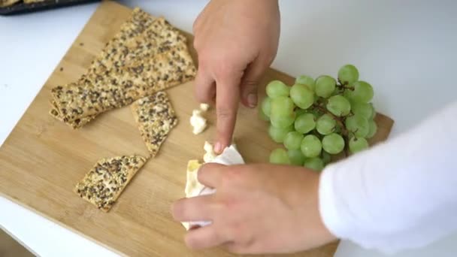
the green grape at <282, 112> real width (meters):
0.020
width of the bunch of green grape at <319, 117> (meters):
0.093
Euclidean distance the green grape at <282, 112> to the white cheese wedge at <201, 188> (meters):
0.097
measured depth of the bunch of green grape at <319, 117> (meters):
0.652
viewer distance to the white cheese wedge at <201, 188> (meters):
0.651
